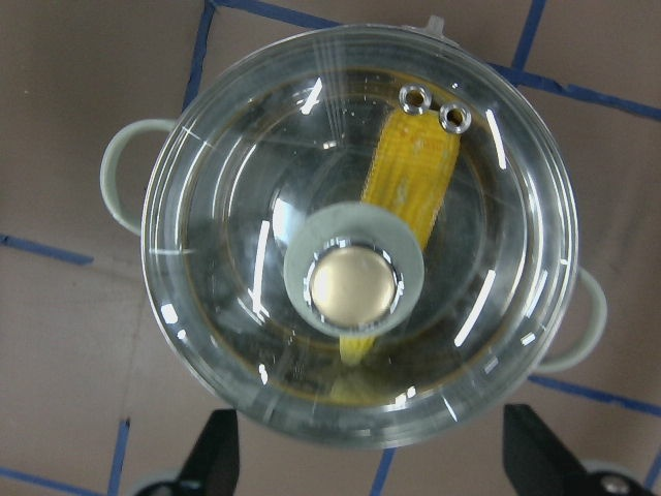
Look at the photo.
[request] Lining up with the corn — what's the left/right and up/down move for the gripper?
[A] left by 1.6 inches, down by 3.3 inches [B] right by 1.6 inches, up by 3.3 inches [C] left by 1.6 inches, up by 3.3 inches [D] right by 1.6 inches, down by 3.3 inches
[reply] [B] right by 1.6 inches, up by 3.3 inches
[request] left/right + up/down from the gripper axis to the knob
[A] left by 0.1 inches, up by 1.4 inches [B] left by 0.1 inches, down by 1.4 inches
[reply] [A] left by 0.1 inches, up by 1.4 inches
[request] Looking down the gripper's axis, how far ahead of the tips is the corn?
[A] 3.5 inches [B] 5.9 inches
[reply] [B] 5.9 inches
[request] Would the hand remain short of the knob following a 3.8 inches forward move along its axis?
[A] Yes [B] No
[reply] [B] No
